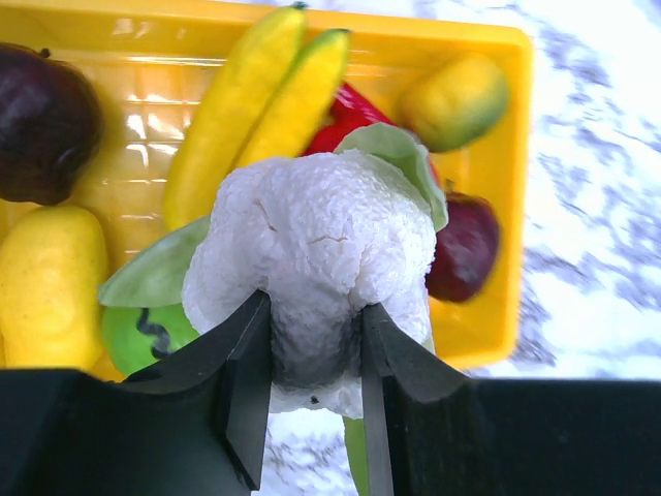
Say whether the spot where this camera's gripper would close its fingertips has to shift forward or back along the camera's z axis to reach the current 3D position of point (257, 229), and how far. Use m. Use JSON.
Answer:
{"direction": "back", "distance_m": 0.021}

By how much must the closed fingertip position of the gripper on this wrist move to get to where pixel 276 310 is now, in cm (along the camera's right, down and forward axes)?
(-1.2, 0.0, -2.1)

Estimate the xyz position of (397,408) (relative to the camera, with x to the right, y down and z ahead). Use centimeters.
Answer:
(1.0, 2.6, 6.6)

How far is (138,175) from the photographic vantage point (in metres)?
0.28

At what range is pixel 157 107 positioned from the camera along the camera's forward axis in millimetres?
277

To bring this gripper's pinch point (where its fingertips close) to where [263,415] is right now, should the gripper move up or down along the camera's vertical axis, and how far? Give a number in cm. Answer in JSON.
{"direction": "down", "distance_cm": 3.3}

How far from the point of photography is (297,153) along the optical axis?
0.27 m

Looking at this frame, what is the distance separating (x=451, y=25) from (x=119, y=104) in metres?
0.23

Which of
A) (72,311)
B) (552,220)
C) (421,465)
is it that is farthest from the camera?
(552,220)

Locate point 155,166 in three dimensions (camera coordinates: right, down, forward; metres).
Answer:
(-0.125, -0.061, 0.284)

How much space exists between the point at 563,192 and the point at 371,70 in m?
0.22

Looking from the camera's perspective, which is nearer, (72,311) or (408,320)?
(408,320)

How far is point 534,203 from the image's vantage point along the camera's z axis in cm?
37.6

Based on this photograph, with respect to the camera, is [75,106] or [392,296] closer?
[392,296]

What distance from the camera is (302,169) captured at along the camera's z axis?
0.13m

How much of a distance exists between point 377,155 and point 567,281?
1.149 ft

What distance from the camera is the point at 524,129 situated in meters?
0.29

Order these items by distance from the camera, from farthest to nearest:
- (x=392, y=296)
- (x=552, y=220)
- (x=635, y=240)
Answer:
(x=635, y=240) → (x=552, y=220) → (x=392, y=296)

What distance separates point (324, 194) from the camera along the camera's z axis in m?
0.12

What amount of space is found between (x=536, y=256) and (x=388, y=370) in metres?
0.36

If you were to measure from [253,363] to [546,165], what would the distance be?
1.188 ft

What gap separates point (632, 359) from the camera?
0.45 m

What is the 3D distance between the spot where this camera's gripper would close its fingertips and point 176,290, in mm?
68

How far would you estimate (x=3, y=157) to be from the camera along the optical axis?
0.667 feet

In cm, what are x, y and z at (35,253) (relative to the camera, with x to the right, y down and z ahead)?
(-17.1, 0.0, 23.0)

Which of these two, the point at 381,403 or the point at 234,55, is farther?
the point at 234,55

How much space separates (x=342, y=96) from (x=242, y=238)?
0.623 feet
